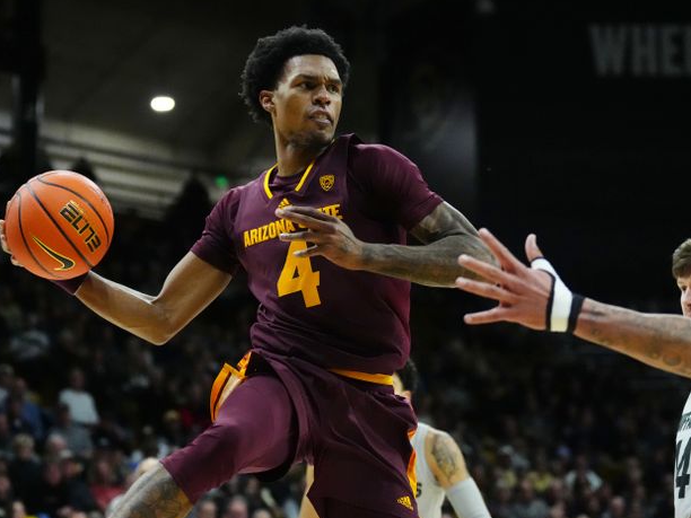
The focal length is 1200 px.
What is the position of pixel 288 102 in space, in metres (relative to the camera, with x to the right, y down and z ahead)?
(-0.23, -0.63, 4.84)

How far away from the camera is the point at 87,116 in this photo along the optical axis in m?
24.3

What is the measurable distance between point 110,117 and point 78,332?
968 cm

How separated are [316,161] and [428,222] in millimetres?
571

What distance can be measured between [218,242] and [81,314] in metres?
11.6

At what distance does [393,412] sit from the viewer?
14.7ft

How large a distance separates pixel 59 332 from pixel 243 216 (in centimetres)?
1132

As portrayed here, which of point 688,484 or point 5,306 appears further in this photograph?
point 5,306

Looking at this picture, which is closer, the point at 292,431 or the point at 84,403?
the point at 292,431

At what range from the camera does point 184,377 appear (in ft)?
51.9

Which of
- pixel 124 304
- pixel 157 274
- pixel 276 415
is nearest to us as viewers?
pixel 276 415

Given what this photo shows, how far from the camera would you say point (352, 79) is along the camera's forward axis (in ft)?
81.4

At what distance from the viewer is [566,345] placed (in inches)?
951

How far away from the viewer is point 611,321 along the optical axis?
319 centimetres

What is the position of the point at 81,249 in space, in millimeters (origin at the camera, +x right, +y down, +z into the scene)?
(-1039, -36, 4717)

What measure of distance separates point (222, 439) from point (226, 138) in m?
22.6

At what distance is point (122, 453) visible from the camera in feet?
43.0

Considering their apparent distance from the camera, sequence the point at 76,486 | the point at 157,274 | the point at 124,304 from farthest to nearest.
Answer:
the point at 157,274
the point at 76,486
the point at 124,304

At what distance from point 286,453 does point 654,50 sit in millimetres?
19837

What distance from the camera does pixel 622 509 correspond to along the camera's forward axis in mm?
16684

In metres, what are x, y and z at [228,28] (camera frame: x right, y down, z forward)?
(-2.39, -4.70, 24.50)

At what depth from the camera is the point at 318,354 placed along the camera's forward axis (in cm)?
443

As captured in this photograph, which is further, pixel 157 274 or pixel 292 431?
pixel 157 274
